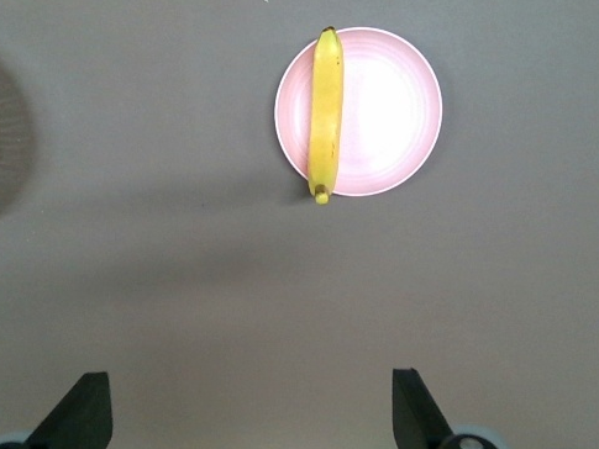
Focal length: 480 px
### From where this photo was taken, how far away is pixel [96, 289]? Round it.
64 centimetres

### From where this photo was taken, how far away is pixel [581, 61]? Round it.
57 centimetres

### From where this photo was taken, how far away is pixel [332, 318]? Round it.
65 centimetres

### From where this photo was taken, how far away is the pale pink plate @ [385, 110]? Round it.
58 centimetres

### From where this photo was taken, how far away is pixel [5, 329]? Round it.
66 centimetres

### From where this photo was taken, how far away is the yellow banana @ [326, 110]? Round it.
50 centimetres

